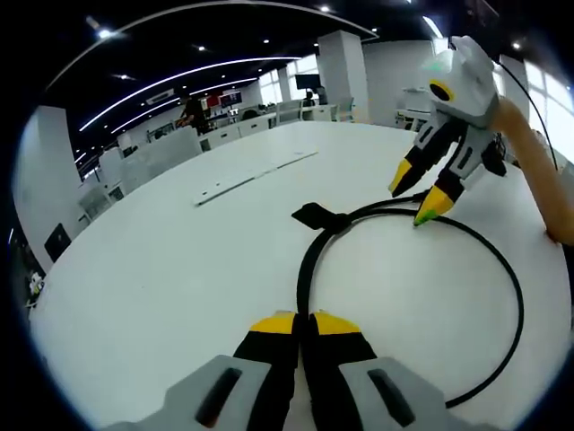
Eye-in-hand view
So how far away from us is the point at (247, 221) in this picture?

approximately 23.6 cm

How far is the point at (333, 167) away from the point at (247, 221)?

approximately 18.9 cm

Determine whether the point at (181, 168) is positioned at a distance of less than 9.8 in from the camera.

no

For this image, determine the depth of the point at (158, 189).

approximately 46.8 cm

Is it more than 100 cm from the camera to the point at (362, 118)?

yes

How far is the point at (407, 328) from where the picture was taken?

approximately 10.1 cm

